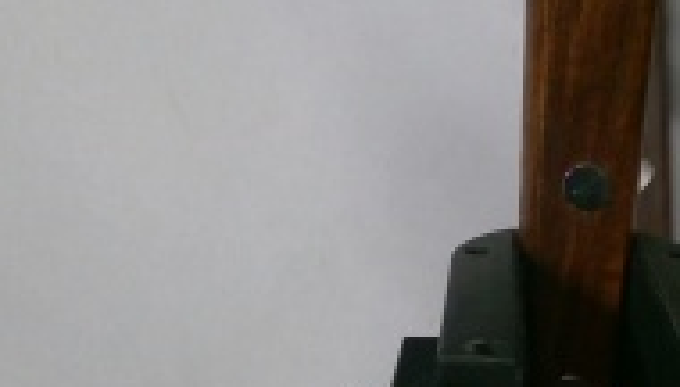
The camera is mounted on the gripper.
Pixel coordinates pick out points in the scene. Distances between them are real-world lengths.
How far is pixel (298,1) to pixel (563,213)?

13.3 centimeters

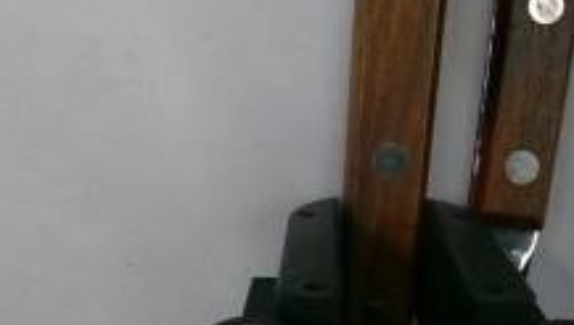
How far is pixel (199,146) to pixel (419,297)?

4.8 centimeters

